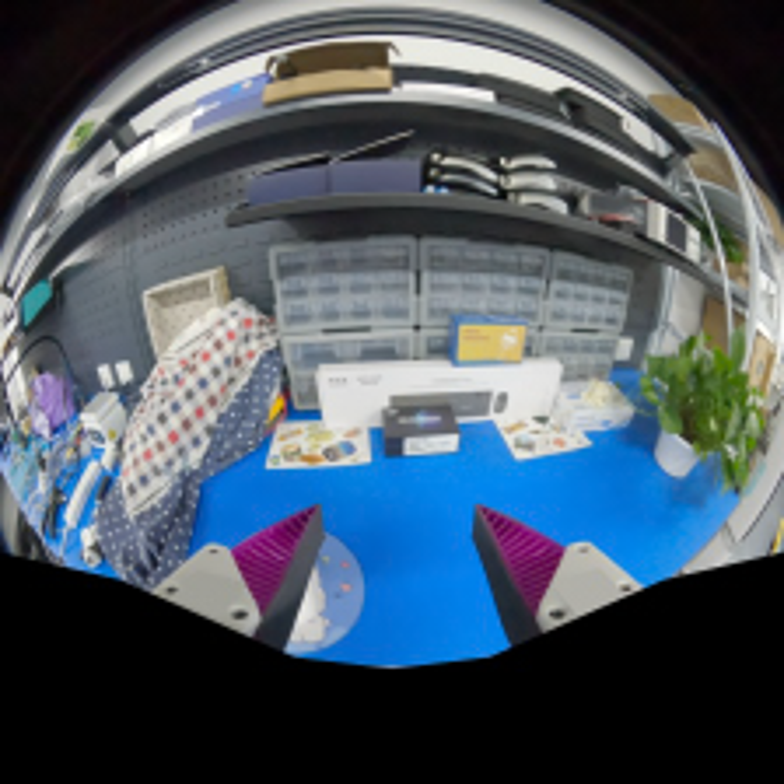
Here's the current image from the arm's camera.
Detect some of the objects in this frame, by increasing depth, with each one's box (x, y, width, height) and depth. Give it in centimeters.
- dark blue box: [329, 158, 95, 34]; 39.3 cm
- dark blue box: [248, 164, 81, 42]; 40.0 cm
- polka dot cloth: [119, 298, 157, 220]; 51.4 cm
- yellow box: [455, 326, 70, 38]; 57.3 cm
- small black box: [382, 406, 76, 49]; 57.4 cm
- white keyboard box: [315, 357, 249, 70]; 61.2 cm
- sticker sheet: [266, 420, 105, 49]; 61.8 cm
- sticker sheet: [497, 416, 95, 42]; 61.9 cm
- white wicker basket: [144, 266, 87, 91]; 66.8 cm

